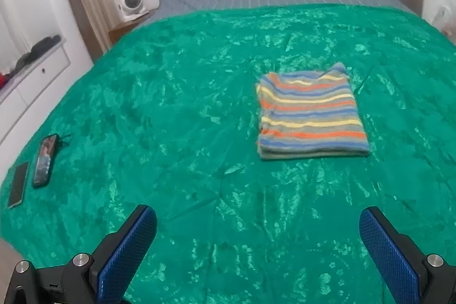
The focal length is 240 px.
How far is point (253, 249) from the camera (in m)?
0.288
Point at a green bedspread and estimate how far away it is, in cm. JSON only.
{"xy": [256, 261], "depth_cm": 27.7}
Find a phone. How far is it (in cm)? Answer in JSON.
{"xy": [50, 142], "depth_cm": 47.4}
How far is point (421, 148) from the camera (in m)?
0.352
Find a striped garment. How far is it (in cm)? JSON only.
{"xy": [309, 113], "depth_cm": 42.0}
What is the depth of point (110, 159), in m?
0.428
